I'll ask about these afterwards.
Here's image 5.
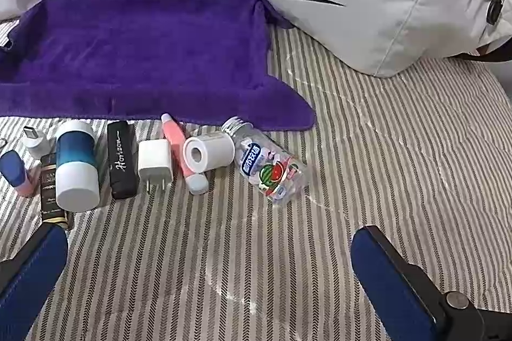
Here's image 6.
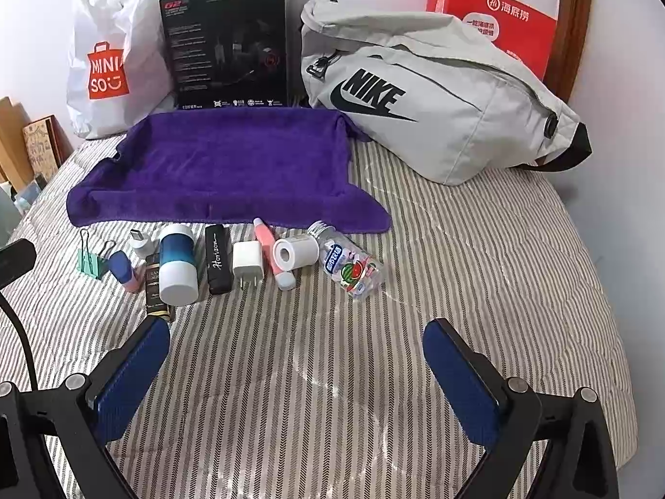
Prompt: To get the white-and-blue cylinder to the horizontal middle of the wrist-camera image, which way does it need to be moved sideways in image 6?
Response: right

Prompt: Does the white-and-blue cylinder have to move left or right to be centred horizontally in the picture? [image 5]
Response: right

